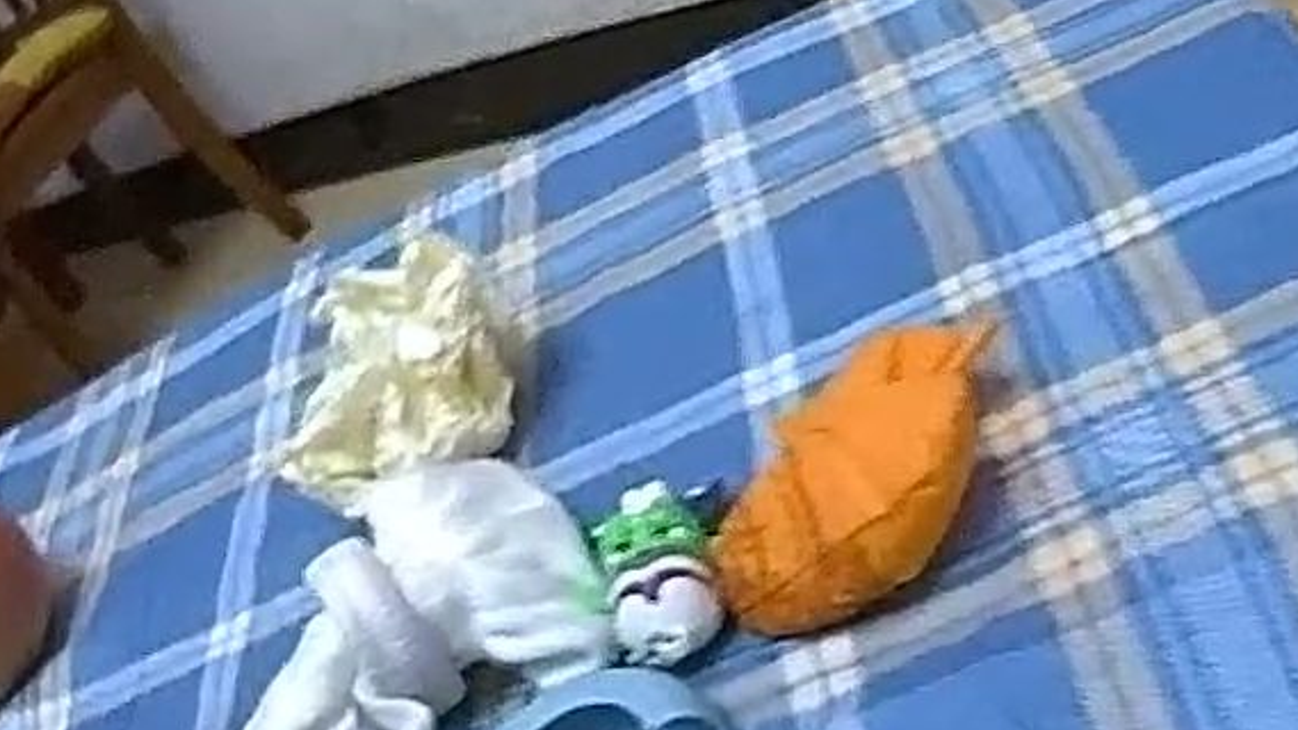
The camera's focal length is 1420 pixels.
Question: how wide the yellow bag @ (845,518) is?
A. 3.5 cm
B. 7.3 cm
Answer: A

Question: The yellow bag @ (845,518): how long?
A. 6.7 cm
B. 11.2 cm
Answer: A

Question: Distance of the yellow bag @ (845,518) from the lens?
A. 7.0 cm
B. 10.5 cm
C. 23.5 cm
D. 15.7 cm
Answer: C

